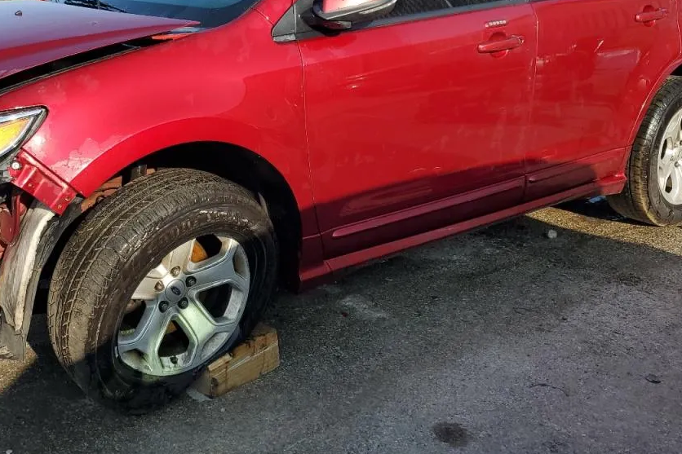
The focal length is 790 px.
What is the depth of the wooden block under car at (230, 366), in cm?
295.9
